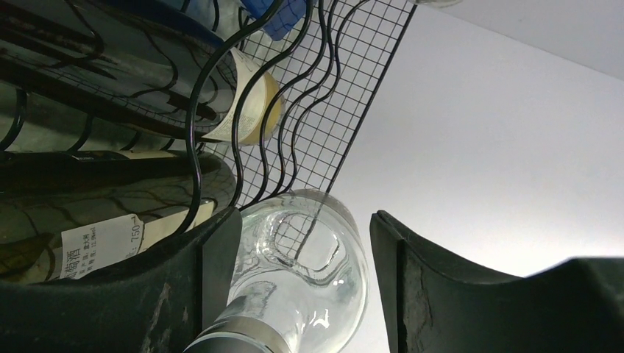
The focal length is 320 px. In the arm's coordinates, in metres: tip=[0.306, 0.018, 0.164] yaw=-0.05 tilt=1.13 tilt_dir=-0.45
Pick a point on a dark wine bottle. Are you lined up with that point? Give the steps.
Dark wine bottle: at (94, 204)
Where the gripper would land if lowered straight down: (123, 121)
Offset right in the picture ≈ -0.042 m
Offset up in the picture ≈ 0.005 m, ignoring height (the point only appears below the landing spot because of the viewpoint)
Picture right, in the arm's axes = (cos(yaw), sin(yaw)) = (cos(-0.05), sin(-0.05)) = (0.999, -0.050)
Picture up, in the arm's axes = (-sin(yaw), cos(yaw)) = (0.050, 0.999)
Move = offset right × picture right + offset up × picture up = -0.042 × (0.999, -0.050) + 0.005 × (0.050, 0.999) = (-0.042, 0.007) m
New position = tip + move = (0.306, 0.018) + (-0.042, 0.007) = (0.264, 0.025) m
Distance to move = √((-0.042)² + 0.007²) = 0.043 m
Lined up (within 0.02 m)? 0.043 ≥ 0.02, so no
